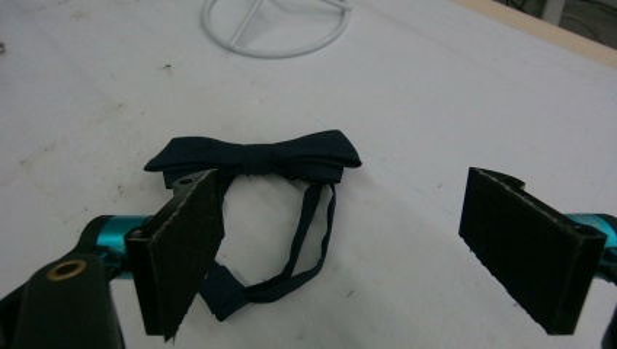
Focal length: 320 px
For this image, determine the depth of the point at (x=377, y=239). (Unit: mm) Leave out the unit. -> 182
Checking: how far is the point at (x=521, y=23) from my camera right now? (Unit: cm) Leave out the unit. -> 31.3
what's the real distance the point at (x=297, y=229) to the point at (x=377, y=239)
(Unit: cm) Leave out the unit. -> 4.6
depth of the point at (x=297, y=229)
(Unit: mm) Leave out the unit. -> 182
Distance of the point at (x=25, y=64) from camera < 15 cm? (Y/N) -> N
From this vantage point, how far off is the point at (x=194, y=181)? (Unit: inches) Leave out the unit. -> 3.4
